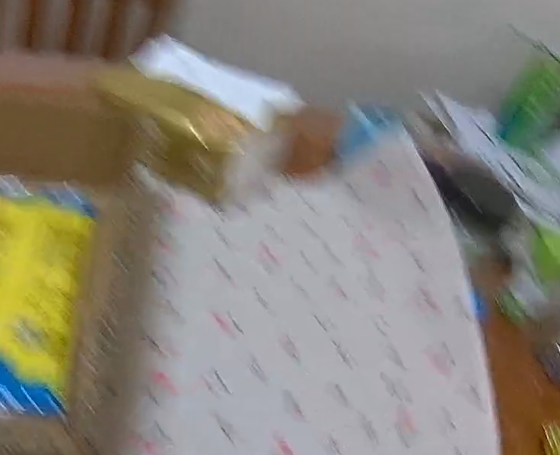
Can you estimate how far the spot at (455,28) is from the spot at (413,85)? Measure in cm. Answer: 18.4cm.
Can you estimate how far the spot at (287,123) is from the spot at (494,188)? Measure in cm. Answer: 17.8cm.
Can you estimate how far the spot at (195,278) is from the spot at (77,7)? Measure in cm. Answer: 95.1cm.
